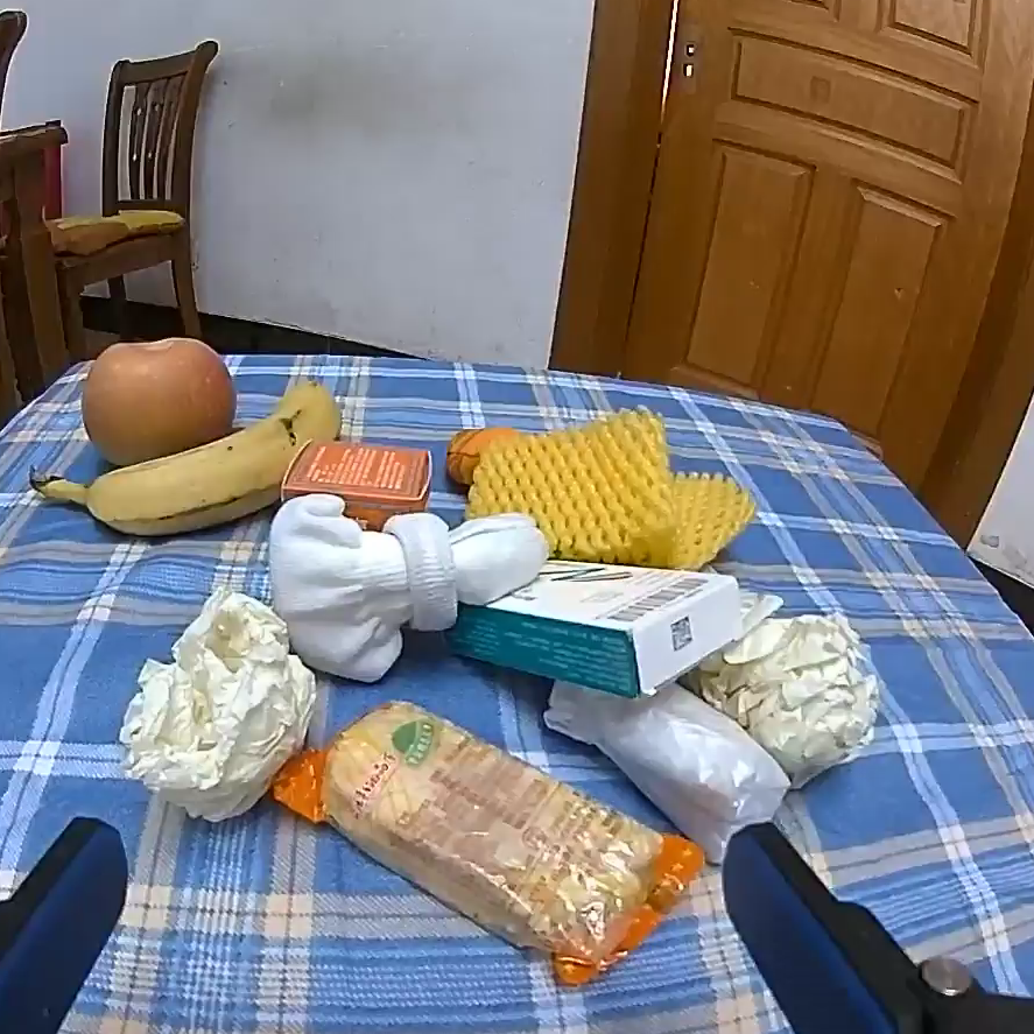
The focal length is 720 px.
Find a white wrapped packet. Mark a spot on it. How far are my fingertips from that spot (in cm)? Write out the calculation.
Where the fingertips would meet: at (428, 808), depth ≈ 13.1 cm
White wrapped packet: at (672, 754), depth ≈ 18.2 cm
Ahead = object depth − fingertip depth = 18.2 − 13.1 = 5.1 cm
Right of the fingertips ≈ 6.5 cm
Down from the fingertips ≈ 0.1 cm
Total distance = √(ahead² + right² + down²) = √(5.1² + 6.5² + 0.1²) = 8.3 cm
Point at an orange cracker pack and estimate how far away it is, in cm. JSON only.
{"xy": [497, 842], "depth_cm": 16.6}
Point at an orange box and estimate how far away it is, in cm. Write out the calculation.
Position in the image: (363, 480)
Edge pixels: (284, 476), (429, 493)
Span in the image = √((429 − 284)² + (493 − 476)²) = 146 px
Real span ≈ 5.1 cm
Depth = focal length × real span ÷ span in the image = 720 × 5.1 ÷ 146 = 25.2 cm
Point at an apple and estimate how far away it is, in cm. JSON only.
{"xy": [159, 399], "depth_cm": 28.7}
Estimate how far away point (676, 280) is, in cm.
142.7
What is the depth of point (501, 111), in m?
1.17
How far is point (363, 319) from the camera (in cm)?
162.8
